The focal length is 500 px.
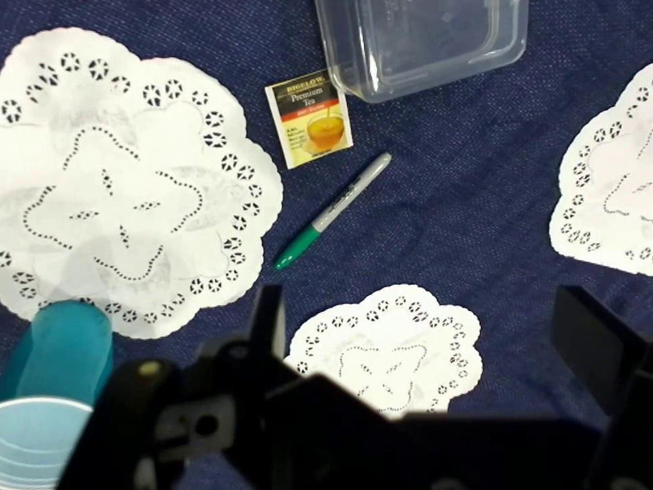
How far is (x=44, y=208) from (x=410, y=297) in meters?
0.32

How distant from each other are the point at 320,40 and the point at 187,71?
9.4 cm

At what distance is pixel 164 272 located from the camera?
1.334 feet

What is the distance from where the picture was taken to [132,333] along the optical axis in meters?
0.43

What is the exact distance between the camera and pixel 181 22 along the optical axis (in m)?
0.32

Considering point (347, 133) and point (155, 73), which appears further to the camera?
point (347, 133)

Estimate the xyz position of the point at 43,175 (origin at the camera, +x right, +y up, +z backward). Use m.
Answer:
(-0.197, 0.048, -0.346)

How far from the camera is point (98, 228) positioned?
1.228 ft

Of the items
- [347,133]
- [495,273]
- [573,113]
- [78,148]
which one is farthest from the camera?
[495,273]

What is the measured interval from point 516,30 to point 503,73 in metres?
0.07

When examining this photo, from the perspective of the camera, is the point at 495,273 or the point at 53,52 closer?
the point at 53,52

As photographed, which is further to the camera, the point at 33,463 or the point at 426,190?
the point at 426,190

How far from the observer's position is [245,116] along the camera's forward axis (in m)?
0.36

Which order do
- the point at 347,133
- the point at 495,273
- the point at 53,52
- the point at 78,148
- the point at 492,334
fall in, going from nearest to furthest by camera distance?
the point at 53,52 < the point at 78,148 < the point at 347,133 < the point at 495,273 < the point at 492,334

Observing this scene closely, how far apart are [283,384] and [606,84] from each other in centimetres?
43.5

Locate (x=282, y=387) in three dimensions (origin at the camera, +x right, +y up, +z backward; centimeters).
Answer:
(-0.8, -2.8, -9.6)

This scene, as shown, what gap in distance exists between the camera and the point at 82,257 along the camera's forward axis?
1.259 feet

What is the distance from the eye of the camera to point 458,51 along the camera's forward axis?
12.45 inches

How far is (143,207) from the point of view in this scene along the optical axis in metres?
0.38

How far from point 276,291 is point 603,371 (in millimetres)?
91

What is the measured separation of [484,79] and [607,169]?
0.557 feet

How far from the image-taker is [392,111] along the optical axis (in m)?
0.39

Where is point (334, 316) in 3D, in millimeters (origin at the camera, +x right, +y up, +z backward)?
(7, -69, -478)
